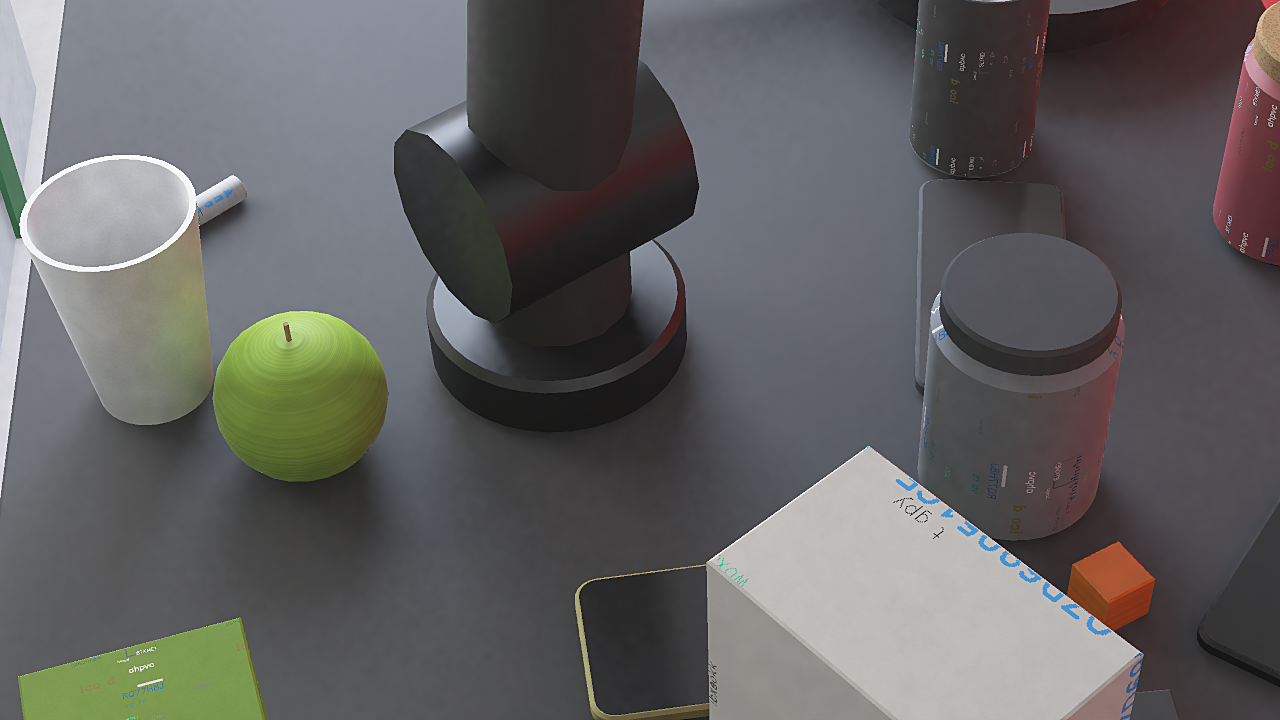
<question>Between the spot at <860, 610> and the cup seen at <133, 302>, what's closest to the camera? Tell me briefly.</question>
<answer>the spot at <860, 610></answer>
<question>Report the depth value at the block seen at <1111, 586>. Give it in cm. Tell me briefly.</question>
<answer>Depth: 92.1 cm.</answer>
<question>Need the camera-distance difference: the spot at <711, 183> minus the spot at <161, 258>. Give it in cm. Tell me briefly.</question>
<answer>My estimate is 18.8 cm.</answer>
<question>In this picture, how far from the camera is the jar seen at <1020, 384> (cm)? Tell me briefly.</question>
<answer>Around 89.8 cm.</answer>
<question>the depth at the spot at <5, 393> (cm)? Tell me briefly.</question>
<answer>Looks like 232.9 cm.</answer>
<question>Please tell me the depth of the spot at <4, 130> as seen from the camera. Give it in cm. Tell me briefly.</question>
<answer>I'd estimate 246.5 cm.</answer>
<question>Estimate the camera's range to the spot at <1125, 359>. Give it in cm. Tell me briefly.</question>
<answer>Somewhere near 105.0 cm.</answer>
